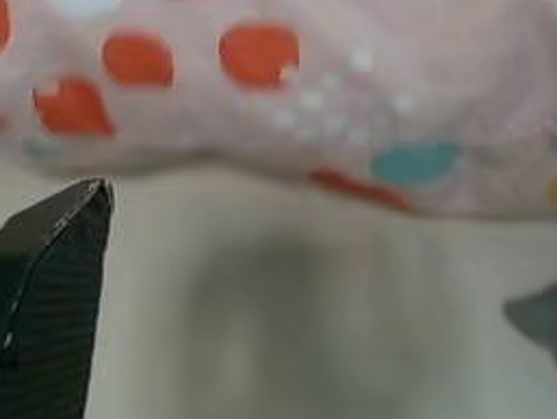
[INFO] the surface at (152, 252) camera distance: 36.4 cm
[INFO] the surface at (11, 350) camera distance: 8.0 cm
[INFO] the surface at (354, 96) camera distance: 26.1 cm
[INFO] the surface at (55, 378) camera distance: 9.1 cm
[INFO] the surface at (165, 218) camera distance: 36.9 cm
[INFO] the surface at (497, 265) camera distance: 36.0 cm
